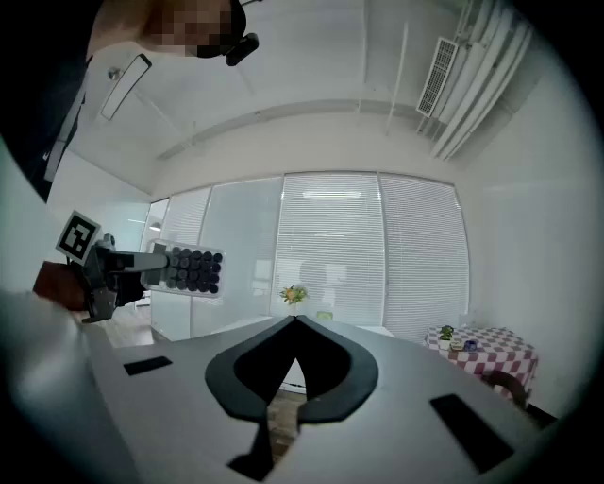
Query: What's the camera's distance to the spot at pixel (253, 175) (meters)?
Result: 1.628 meters.
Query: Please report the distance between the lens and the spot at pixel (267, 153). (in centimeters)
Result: 166.9 centimeters.
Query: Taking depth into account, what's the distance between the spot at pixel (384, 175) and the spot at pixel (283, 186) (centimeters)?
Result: 114.7 centimeters.
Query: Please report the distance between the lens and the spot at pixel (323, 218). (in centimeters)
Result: 138.3 centimeters.
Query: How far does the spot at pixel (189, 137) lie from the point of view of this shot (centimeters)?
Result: 194.5 centimeters.
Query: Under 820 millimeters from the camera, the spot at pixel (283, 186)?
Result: No.
